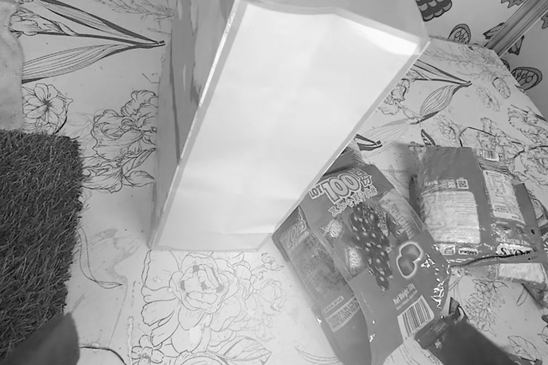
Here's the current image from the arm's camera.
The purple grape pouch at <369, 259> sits 35 cm from the camera.
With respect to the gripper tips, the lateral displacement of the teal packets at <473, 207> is 26 cm right.
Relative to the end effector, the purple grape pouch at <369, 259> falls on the right.
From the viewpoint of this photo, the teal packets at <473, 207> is 45 cm away.
